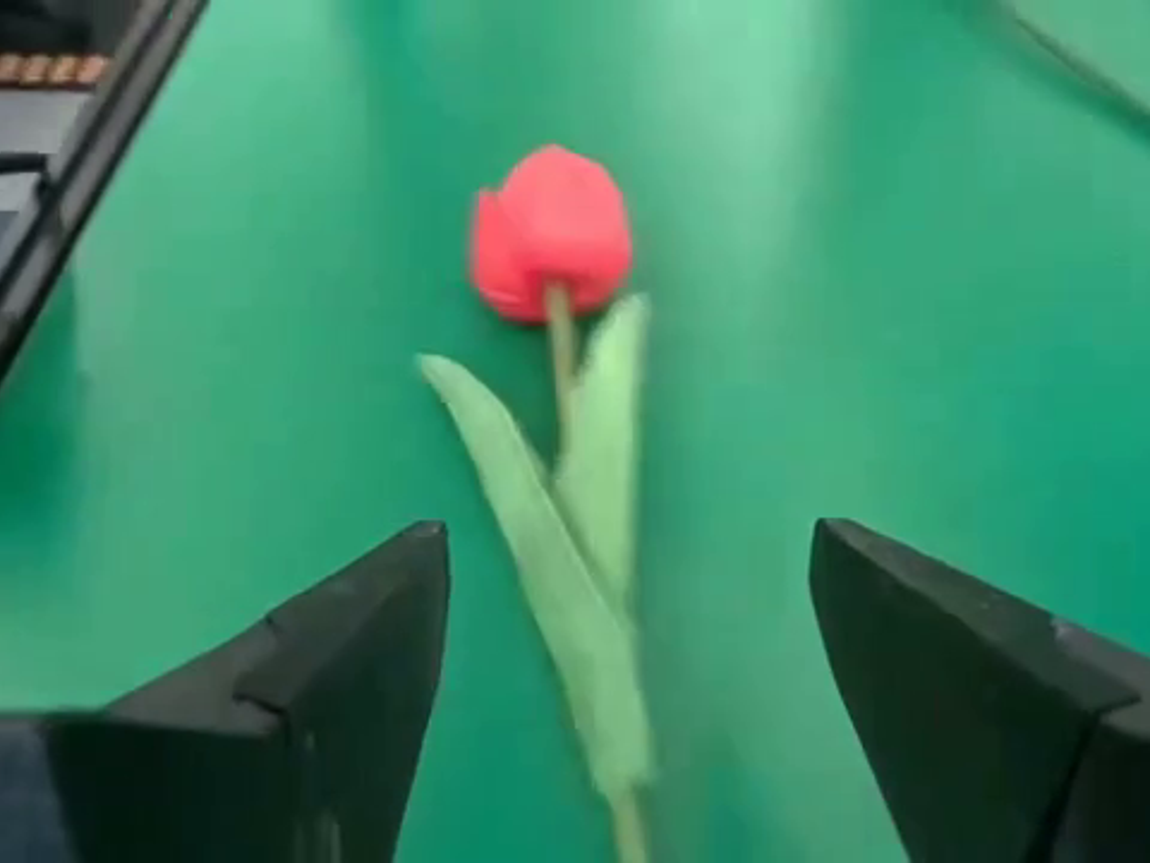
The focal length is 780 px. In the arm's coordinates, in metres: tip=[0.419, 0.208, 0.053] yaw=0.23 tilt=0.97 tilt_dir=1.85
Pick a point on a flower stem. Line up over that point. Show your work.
Flower stem: pixel (559, 300)
Going straight down, the gripper lands at: (626, 667)
Error right in the image: about -0.012 m
Error up in the image: about 0.083 m
Image right, in the arm's axes = (cos(yaw), sin(yaw)) = (cos(0.23), sin(0.23)) = (0.974, 0.228)
Image up, in the arm's axes = (-sin(yaw), cos(yaw)) = (-0.228, 0.974)
Move = error right * image right + error up * image up = -0.012 * (0.974, 0.228) + 0.083 * (-0.228, 0.974) = (-0.031, 0.078) m
New position = tip + move = (0.419, 0.208) + (-0.031, 0.078) = (0.388, 0.286) m
Length of the move = sqrt((-0.031)^2 + 0.078^2) = 0.084 m
Lined up to begin with (within 0.02 m)? 0.084 >= 0.02, so no
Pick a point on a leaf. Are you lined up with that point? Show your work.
Leaf: pixel (585, 626)
Going straight down, the gripper lands at: (626, 667)
Error right in the image: about -0.007 m
Error up in the image: about 0.008 m
Image right, in the arm's axes = (cos(yaw), sin(yaw)) = (cos(0.23), sin(0.23)) = (0.974, 0.228)
Image up, in the arm's axes = (-sin(yaw), cos(yaw)) = (-0.228, 0.974)
Move = error right * image right + error up * image up = -0.007 * (0.974, 0.228) + 0.008 * (-0.228, 0.974) = (-0.009, 0.006) m
New position = tip + move = (0.419, 0.208) + (-0.009, 0.006) = (0.410, 0.214) m
Length of the move = sqrt((-0.009)^2 + 0.006^2) = 0.011 m
Lined up (within 0.02 m)? 0.011 < 0.02, so yes
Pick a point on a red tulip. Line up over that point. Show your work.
Red tulip: pixel (552, 228)
Going straight down, the gripper lands at: (626, 667)
Error right in the image: about -0.013 m
Error up in the image: about 0.091 m
Image right, in the arm's axes = (cos(yaw), sin(yaw)) = (cos(0.23), sin(0.23)) = (0.974, 0.228)
Image up, in the arm's axes = (-sin(yaw), cos(yaw)) = (-0.228, 0.974)
Move = error right * image right + error up * image up = -0.013 * (0.974, 0.228) + 0.091 * (-0.228, 0.974) = (-0.033, 0.086) m
New position = tip + move = (0.419, 0.208) + (-0.033, 0.086) = (0.386, 0.294) m
Length of the move = sqrt((-0.033)^2 + 0.086^2) = 0.092 m
Lined up to begin with (within 0.02 m)? 0.092 >= 0.02, so no
